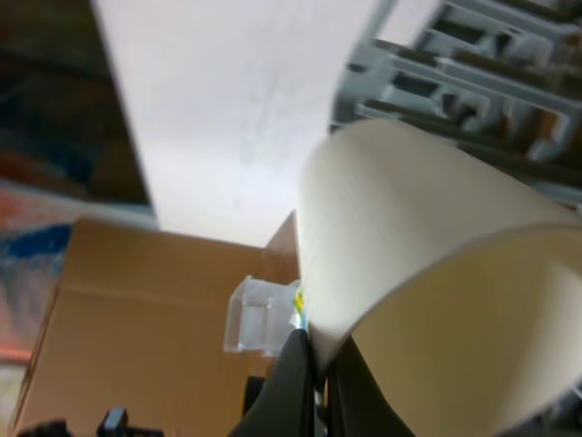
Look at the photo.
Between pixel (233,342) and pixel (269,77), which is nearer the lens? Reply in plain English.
Checking pixel (269,77) against pixel (233,342), the one with less depth is pixel (269,77).
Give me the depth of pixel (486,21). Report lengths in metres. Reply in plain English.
The camera's distance to pixel (486,21) comes out to 0.266 m.
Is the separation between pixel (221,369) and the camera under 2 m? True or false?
True
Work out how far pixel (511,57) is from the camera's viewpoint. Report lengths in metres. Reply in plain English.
By my estimate, pixel (511,57) is 0.250 m from the camera.
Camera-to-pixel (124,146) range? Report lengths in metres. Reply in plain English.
From where the picture was taken, pixel (124,146) is about 1.402 m away.
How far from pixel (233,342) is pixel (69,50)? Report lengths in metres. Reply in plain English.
The real-world distance between pixel (69,50) and pixel (233,342) is approximately 1.243 m.
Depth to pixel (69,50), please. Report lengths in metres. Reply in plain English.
The depth of pixel (69,50) is 1.468 m.
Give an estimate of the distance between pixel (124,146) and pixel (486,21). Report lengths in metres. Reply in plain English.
From pixel (124,146) to pixel (486,21) it is 1.347 m.
